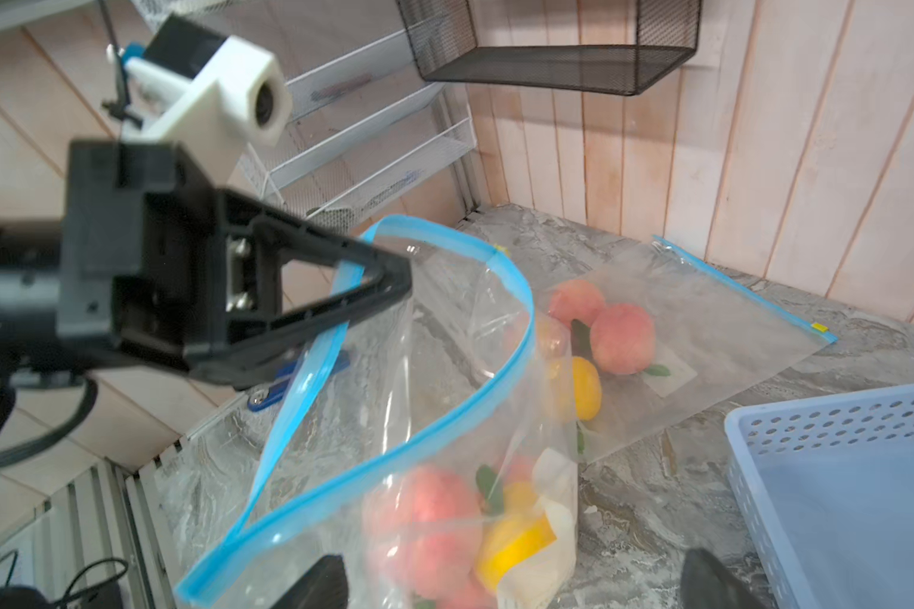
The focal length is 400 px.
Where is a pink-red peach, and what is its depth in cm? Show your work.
Position in the image: (624, 326)
Edge pixels: (622, 303), (622, 374)
Span in the image = 374 − 303 = 71 px
True span ≈ 7.7 cm
Depth = focal length × true span / span in the image = 400 × 7.7 / 71 = 43.4 cm
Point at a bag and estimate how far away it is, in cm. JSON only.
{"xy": [676, 338], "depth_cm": 49.9}
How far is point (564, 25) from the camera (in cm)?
51.1
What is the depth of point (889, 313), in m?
0.454
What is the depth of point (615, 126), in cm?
55.1
